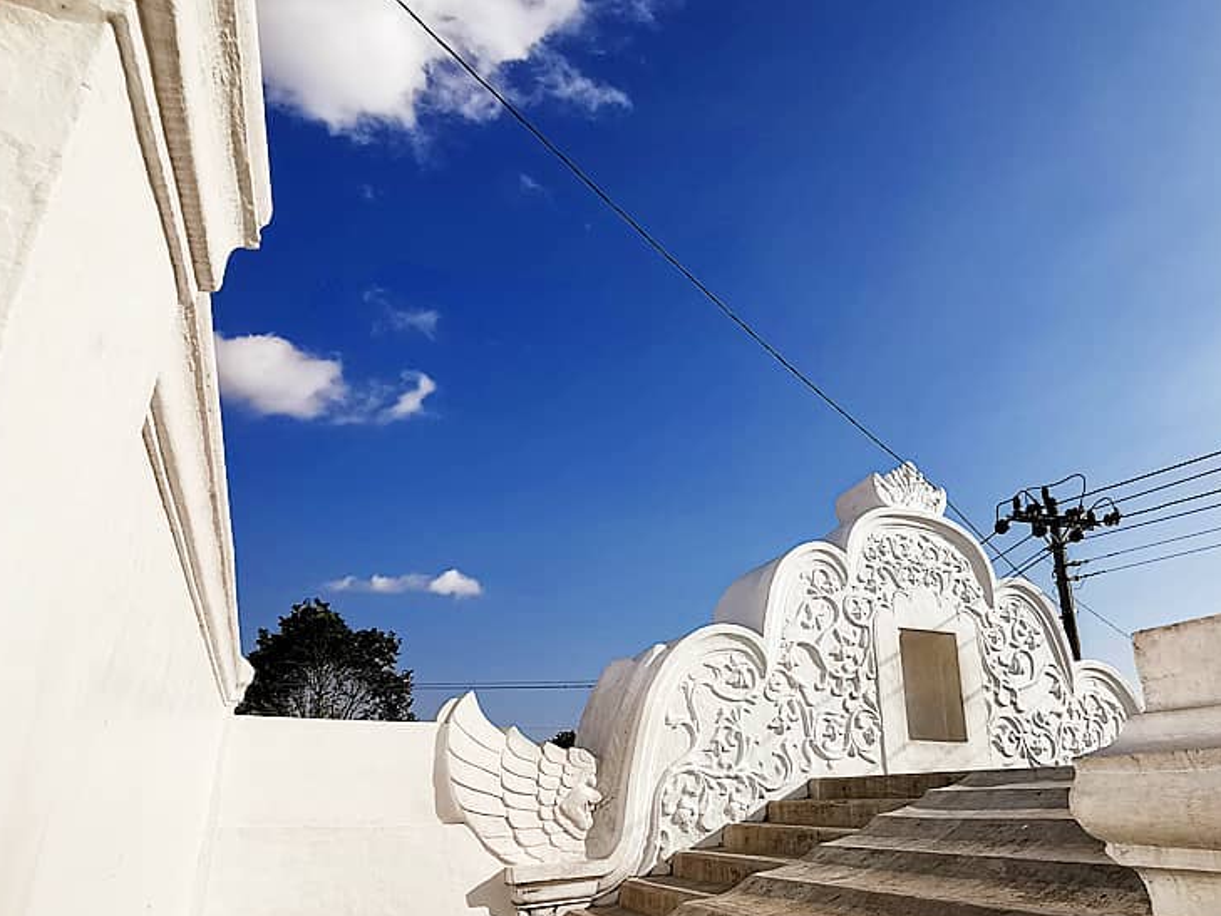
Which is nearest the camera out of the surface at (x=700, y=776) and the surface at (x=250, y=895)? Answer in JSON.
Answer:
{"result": "surface at (x=250, y=895)"}
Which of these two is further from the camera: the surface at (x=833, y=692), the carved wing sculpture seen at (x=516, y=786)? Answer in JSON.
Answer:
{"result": "surface at (x=833, y=692)"}
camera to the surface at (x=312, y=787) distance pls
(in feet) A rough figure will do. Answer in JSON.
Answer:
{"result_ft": 13}
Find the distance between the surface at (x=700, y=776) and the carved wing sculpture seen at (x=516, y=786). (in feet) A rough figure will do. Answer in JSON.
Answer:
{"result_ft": 3}
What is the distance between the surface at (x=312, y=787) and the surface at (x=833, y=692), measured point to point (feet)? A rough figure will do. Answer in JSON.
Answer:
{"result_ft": 8}
